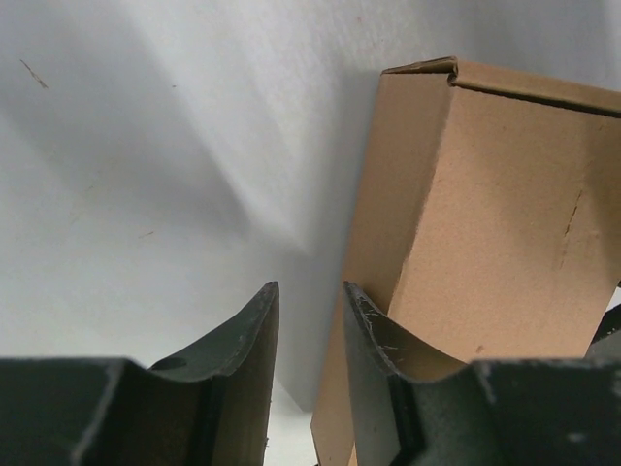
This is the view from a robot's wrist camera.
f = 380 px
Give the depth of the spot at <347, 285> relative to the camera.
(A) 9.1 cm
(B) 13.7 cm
(B) 13.7 cm
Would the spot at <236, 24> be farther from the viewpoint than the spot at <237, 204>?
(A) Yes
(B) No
(B) No
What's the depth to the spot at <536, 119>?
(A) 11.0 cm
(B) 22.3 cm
(A) 11.0 cm
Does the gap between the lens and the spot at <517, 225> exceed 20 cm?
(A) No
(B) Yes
(A) No
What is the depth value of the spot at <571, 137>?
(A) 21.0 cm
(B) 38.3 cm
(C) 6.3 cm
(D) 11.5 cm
(D) 11.5 cm
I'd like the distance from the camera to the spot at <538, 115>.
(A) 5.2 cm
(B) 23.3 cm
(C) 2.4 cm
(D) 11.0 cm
(D) 11.0 cm
